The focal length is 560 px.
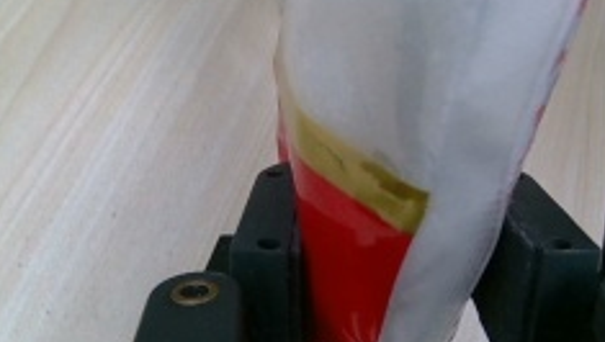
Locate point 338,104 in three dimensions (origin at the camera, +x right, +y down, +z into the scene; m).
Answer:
(0.005, -0.009, 0.074)

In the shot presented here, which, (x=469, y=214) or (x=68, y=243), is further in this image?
(x=68, y=243)

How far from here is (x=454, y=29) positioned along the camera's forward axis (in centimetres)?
6.1

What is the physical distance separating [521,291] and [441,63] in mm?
37

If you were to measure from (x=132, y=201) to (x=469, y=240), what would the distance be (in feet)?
0.55

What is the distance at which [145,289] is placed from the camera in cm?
20.5

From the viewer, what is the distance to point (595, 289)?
7.6 centimetres

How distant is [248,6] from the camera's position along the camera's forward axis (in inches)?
10.69

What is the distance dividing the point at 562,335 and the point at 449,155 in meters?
0.03

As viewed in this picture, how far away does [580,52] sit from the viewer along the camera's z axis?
0.901 feet

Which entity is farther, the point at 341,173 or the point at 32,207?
the point at 32,207

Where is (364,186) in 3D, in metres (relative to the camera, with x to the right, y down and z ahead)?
(0.008, 0.002, 0.075)

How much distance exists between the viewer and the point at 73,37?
25.5 centimetres

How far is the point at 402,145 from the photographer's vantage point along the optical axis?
70 mm

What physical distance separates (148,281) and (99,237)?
25 mm

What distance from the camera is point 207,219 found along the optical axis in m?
0.22

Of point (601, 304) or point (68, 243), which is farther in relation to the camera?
point (68, 243)

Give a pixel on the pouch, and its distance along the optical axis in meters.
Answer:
(374,248), 0.078 meters
